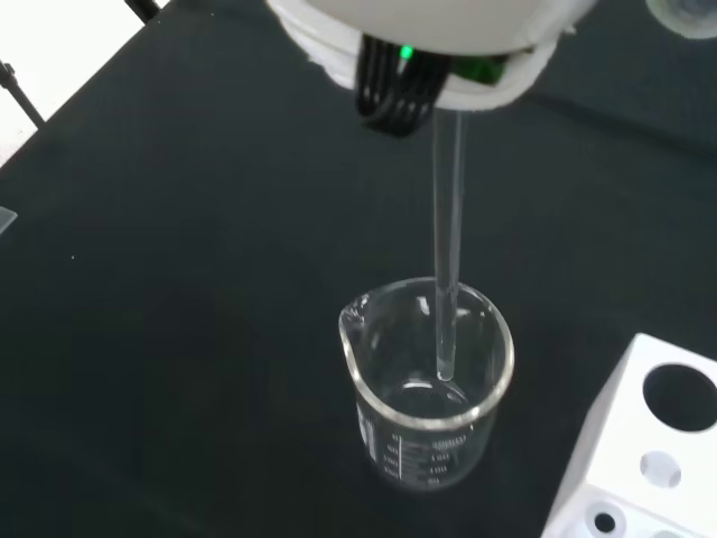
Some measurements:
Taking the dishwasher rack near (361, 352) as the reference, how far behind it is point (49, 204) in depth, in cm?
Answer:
not visible
What's the distance from my viewpoint to the rack near (644, 460), in cm?
Answer:
26.2 cm
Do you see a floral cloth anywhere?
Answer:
no
